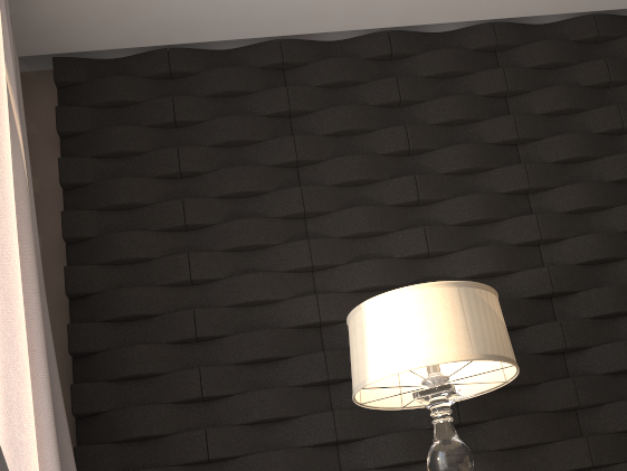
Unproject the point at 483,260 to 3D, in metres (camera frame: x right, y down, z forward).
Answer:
(0.58, 0.08, 3.32)

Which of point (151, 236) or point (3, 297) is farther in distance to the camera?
point (151, 236)

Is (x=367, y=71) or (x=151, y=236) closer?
(x=151, y=236)

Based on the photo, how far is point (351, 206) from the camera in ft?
11.3

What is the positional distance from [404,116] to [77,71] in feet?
3.80

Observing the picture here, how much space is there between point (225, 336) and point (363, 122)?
3.01ft

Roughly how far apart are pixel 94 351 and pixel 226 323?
42 cm

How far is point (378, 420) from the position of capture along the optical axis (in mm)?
3126

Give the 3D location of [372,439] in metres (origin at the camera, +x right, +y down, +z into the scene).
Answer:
(0.19, 0.65, 3.08)

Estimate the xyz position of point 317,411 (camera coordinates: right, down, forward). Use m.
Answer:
(0.01, 0.56, 3.14)

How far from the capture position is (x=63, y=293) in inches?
132

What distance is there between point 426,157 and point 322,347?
796 millimetres

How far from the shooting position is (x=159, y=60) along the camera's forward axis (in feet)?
11.9

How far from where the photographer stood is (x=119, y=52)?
3.74 meters

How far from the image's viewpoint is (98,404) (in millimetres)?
3131

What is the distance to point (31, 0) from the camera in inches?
132

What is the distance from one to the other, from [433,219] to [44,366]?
1.48 m

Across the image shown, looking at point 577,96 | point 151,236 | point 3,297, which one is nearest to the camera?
point 3,297

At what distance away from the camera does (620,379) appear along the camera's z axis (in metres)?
3.18

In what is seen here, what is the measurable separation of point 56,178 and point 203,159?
0.51 m

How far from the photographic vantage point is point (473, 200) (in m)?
3.40

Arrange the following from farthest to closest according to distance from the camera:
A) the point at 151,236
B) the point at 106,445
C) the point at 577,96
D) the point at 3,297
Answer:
the point at 577,96 > the point at 151,236 > the point at 106,445 > the point at 3,297
